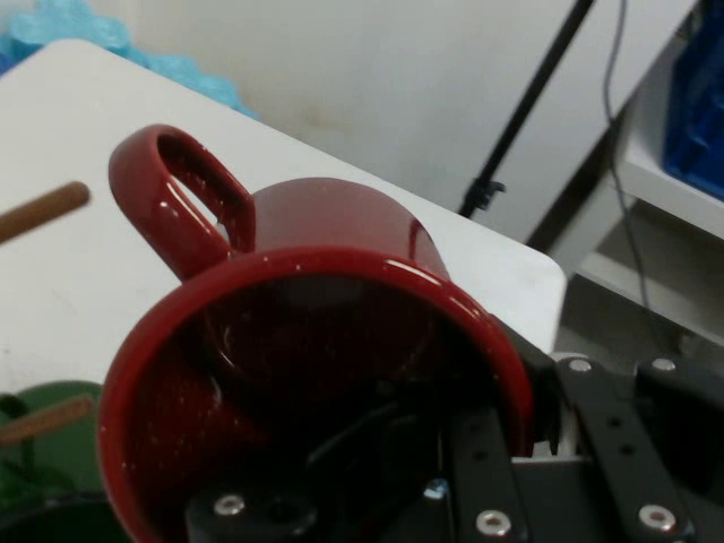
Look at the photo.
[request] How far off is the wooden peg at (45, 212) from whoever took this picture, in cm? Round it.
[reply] Somewhere near 22 cm.
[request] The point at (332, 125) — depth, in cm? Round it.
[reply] 119 cm or so.
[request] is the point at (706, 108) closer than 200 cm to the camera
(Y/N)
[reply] Y
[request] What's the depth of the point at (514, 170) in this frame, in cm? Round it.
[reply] It's about 113 cm away.
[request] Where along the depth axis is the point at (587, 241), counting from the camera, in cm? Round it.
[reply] About 115 cm.
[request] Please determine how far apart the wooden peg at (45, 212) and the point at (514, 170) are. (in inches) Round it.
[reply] Around 39 in.
